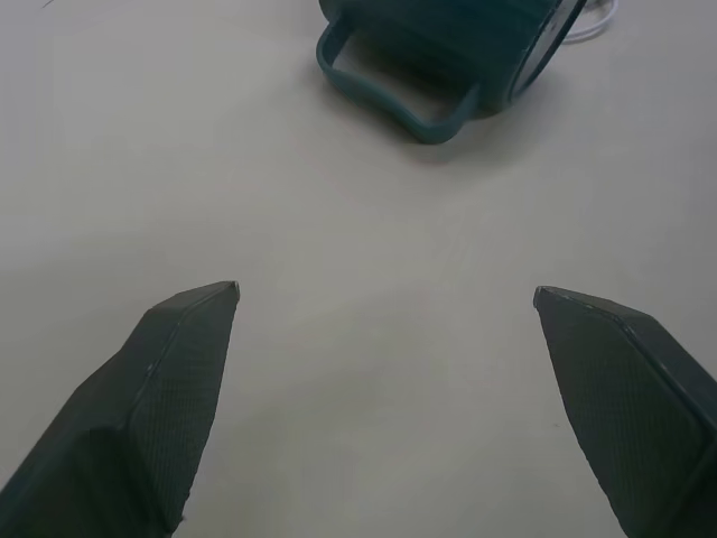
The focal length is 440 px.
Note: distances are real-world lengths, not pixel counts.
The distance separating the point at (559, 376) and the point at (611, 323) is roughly 2.1 cm.
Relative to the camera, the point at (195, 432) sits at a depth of 7.5 cm.
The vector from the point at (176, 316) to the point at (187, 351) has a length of 0.6 cm.
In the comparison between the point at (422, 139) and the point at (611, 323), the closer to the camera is the point at (611, 323).
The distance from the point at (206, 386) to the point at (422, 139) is 16.6 cm.
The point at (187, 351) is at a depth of 7.2 cm.
